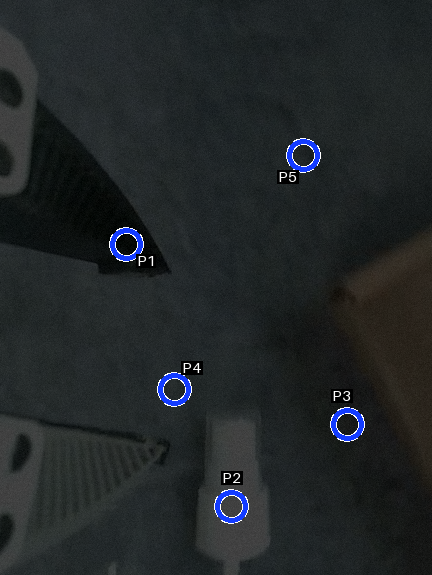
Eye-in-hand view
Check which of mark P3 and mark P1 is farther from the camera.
mark P3
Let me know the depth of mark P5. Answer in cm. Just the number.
15.5
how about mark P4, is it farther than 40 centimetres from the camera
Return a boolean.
False
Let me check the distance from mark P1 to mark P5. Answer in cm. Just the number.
7.6
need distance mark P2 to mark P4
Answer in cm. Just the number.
4.2
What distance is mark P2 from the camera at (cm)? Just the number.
13.8
